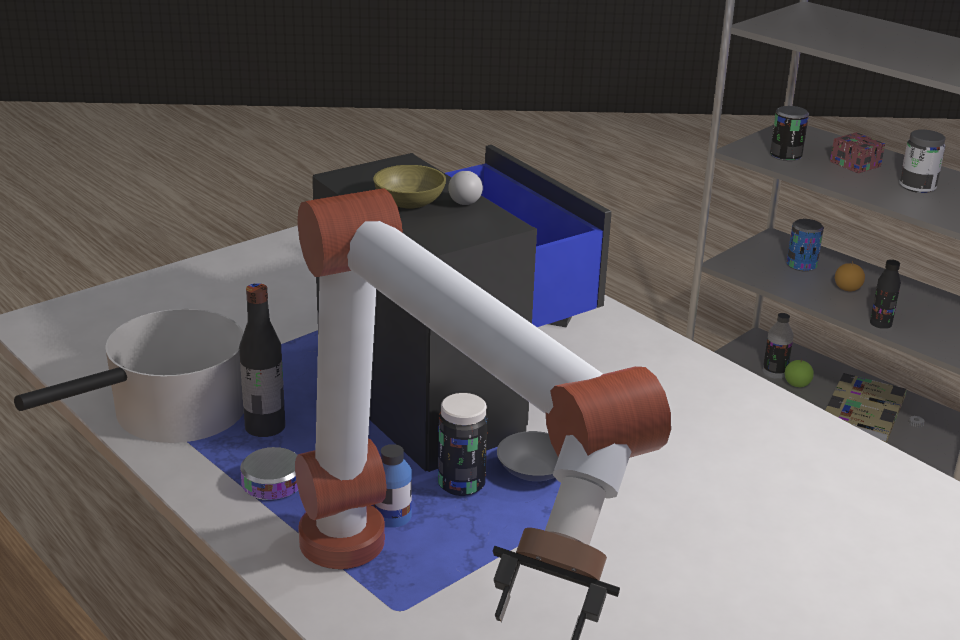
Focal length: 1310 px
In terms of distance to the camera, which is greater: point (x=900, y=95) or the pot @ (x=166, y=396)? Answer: point (x=900, y=95)
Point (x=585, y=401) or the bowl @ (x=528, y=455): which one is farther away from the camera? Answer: the bowl @ (x=528, y=455)
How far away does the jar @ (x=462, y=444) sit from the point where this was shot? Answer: 1.76 metres
